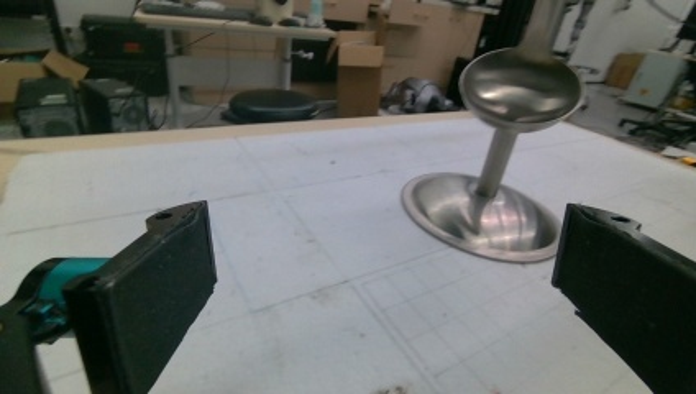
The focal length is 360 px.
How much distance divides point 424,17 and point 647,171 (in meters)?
2.670

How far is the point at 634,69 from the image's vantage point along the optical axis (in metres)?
4.130

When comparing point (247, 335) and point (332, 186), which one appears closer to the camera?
point (247, 335)

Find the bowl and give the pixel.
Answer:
[519,86]

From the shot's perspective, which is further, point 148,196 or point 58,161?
point 58,161

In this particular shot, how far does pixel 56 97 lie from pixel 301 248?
152.8cm

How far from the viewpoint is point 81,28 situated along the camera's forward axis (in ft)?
7.256

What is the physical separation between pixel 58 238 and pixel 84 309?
0.767 ft

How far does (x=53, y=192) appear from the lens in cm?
27.4

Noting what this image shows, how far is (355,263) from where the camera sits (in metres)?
0.248

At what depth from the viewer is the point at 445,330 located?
207 mm

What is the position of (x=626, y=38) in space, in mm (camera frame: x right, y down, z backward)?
(3137, -1787, -3988)

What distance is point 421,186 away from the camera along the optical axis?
13.90 inches

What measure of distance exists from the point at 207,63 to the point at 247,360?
80.21 inches

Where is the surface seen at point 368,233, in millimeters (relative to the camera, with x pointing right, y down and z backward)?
(16, 29, -281)

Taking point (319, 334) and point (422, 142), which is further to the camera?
point (422, 142)

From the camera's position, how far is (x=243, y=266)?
232 mm

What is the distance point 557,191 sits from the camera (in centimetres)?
39.7
